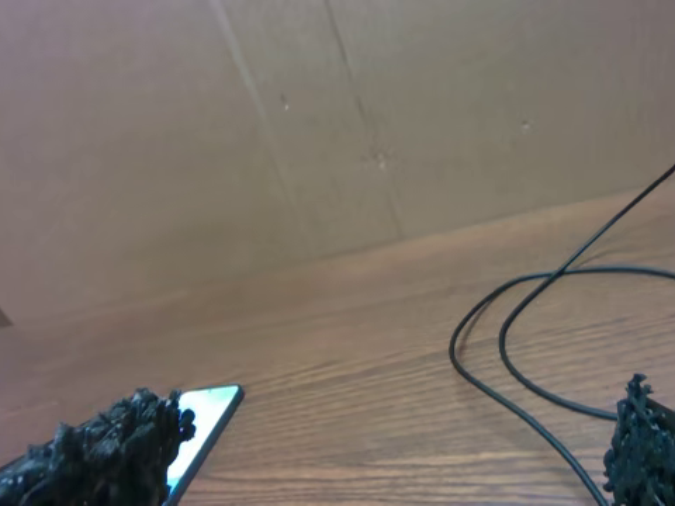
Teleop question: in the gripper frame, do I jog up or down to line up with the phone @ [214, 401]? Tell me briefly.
Move the gripper down.
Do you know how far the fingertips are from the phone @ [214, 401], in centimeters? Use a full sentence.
Measured at the fingertips, my distance to the phone @ [214, 401] is 40.0 centimetres.
